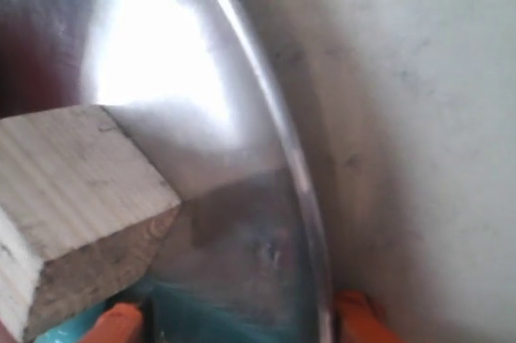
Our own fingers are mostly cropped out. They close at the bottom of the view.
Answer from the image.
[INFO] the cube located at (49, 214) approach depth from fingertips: 2 centimetres
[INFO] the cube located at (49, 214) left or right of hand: left
